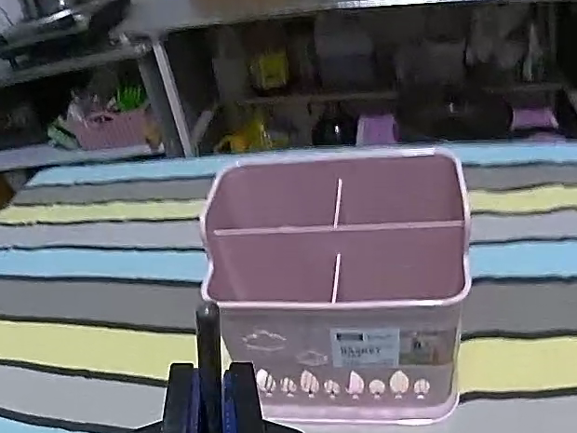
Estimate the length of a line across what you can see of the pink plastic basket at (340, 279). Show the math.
Actual size ≈ 16.7 cm
Edges: (335, 155), (335, 420)
Size in pixels = 420 - 155 = 265 px
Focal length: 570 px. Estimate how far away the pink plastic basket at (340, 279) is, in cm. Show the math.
Distance from the camera = focal length * actual size / size in pixels = 570 * 16.7 / 265 = 35.9 cm
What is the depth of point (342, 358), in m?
0.31
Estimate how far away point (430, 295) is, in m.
0.32
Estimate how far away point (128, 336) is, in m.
0.46
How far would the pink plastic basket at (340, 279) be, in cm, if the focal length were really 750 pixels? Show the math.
Distance from the camera = focal length * actual size / size in pixels = 750 * 16.7 / 265 = 47.3 cm
